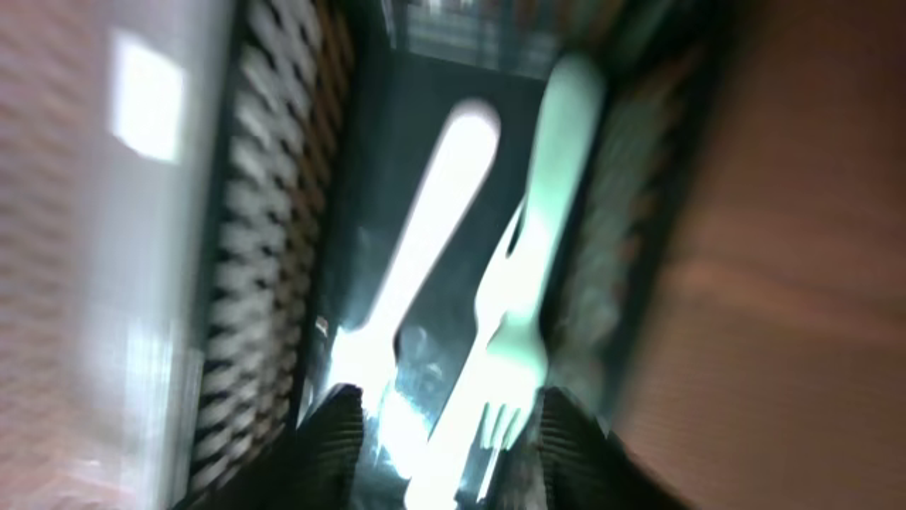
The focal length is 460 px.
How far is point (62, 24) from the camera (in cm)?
20.4
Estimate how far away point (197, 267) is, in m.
0.127
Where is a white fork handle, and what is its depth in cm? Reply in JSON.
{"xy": [470, 135], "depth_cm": 18.5}
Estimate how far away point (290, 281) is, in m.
0.182
